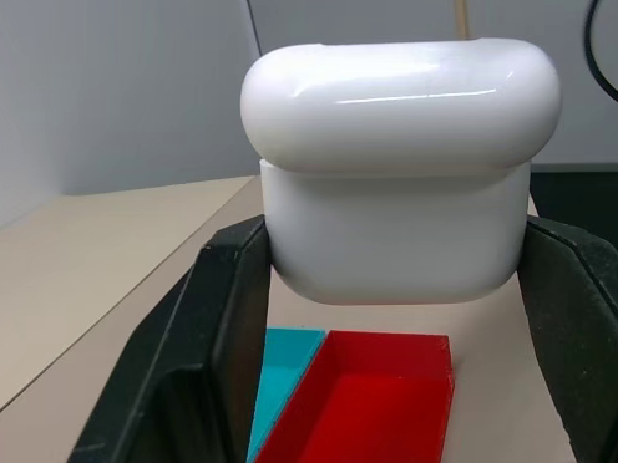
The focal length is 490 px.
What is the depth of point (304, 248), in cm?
9.1
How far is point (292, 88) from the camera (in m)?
0.074
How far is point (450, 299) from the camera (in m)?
0.095
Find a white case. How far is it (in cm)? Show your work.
Location: (403, 173)
Endpoints: (261, 177), (529, 169)
Span in pixels = sqrt((529 - 261)^2 + (177 - 169)^2) = 268 px
Physical span ≈ 4.7 cm
Distance from the camera = focal length * physical span / span in pixels = 490 * 4.7 / 268 = 8.6 cm
